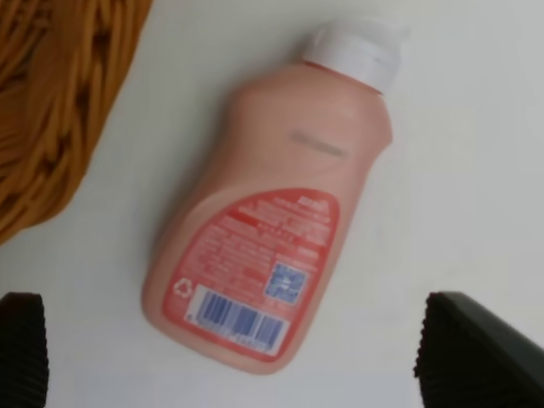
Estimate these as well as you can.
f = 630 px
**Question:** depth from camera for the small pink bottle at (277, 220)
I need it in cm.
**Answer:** It's roughly 18 cm from the lens.

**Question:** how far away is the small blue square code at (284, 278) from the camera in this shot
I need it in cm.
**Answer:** It's about 18 cm away.

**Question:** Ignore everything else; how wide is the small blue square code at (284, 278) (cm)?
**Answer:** 1 cm wide.

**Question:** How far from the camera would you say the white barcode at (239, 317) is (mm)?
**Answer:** 183 mm from the camera.

